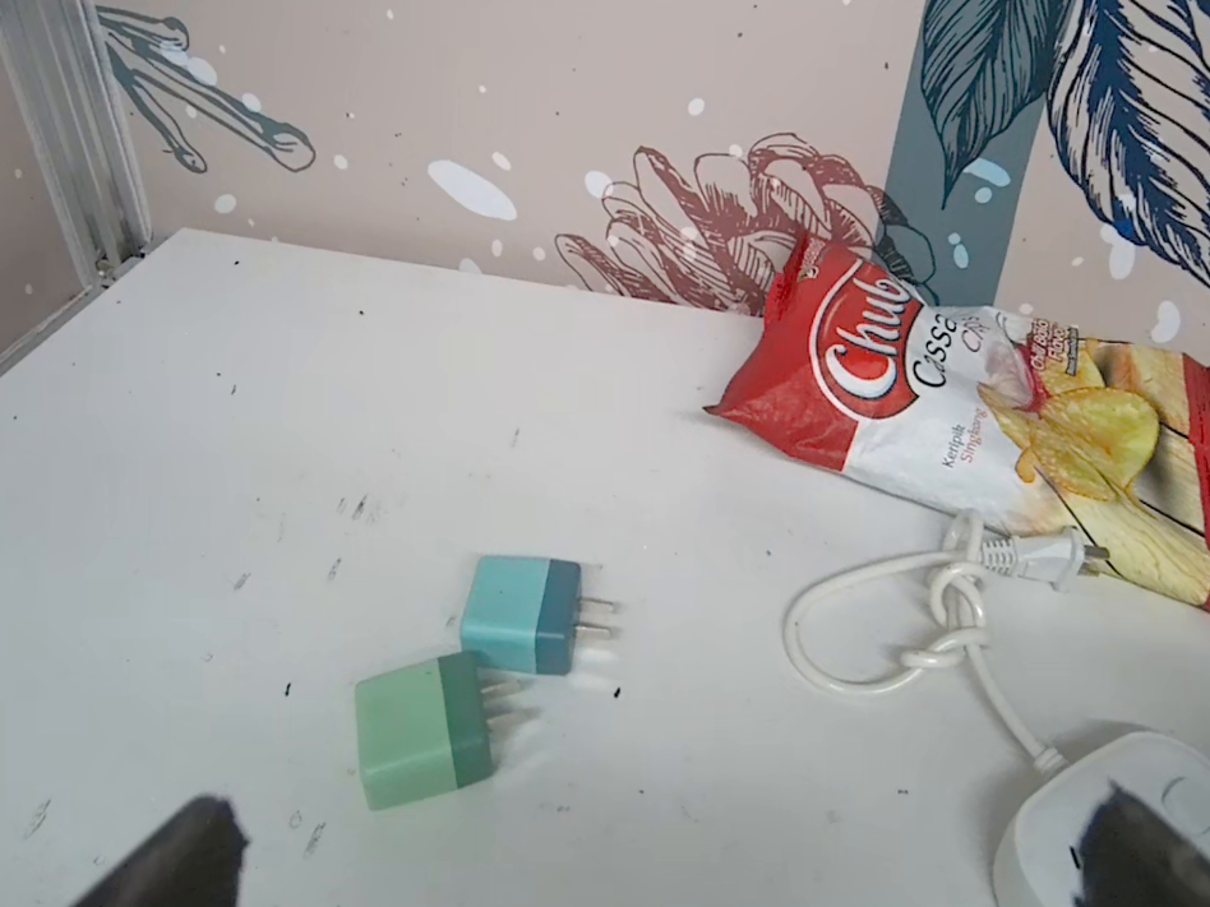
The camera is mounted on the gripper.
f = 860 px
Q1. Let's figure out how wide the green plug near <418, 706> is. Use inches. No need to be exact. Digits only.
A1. 2

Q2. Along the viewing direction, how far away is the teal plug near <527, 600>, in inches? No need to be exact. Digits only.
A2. 14

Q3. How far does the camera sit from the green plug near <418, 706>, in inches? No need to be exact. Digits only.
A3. 13

